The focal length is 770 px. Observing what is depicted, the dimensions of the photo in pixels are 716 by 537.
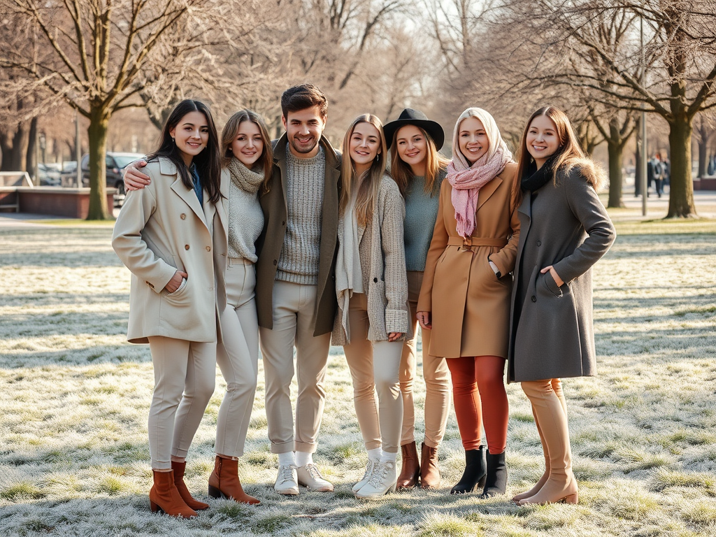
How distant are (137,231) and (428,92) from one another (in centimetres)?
4130

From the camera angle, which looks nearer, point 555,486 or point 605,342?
point 555,486

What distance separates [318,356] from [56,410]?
2.49 metres

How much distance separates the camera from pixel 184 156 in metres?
4.03

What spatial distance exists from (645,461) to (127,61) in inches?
775

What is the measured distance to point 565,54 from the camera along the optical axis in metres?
17.1

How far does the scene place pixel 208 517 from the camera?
12.7ft

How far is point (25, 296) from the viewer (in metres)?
10.7

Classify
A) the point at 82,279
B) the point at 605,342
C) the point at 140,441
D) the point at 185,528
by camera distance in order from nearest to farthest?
the point at 185,528 → the point at 140,441 → the point at 605,342 → the point at 82,279

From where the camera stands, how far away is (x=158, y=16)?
20.9m

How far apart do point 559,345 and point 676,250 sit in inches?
486

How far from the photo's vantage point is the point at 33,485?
425 centimetres

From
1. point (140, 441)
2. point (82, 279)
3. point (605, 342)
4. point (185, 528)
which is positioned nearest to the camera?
point (185, 528)

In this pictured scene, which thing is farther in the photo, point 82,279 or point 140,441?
point 82,279

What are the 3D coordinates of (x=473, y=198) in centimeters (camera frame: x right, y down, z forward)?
(61, -37, 406)

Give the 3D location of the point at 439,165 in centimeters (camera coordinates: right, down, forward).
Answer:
(47, -59, 443)

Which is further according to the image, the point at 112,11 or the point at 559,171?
the point at 112,11

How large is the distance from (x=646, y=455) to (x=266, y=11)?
960 inches

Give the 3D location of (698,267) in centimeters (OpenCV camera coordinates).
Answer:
(564, -2, 1277)

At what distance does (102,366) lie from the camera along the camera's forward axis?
705cm

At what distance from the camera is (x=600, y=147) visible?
204 ft

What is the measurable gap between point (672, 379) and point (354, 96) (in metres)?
31.0

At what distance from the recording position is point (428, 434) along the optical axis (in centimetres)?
439
